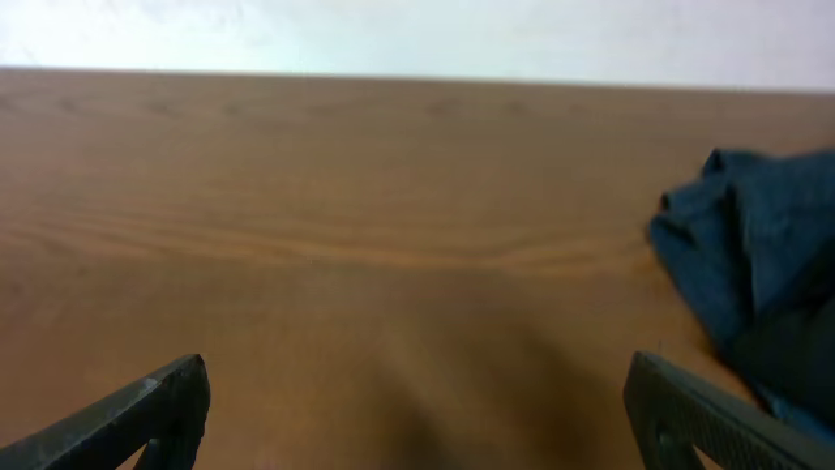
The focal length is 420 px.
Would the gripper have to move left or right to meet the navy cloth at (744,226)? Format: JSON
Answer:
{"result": "right"}
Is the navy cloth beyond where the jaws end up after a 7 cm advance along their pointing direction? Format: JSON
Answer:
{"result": true}
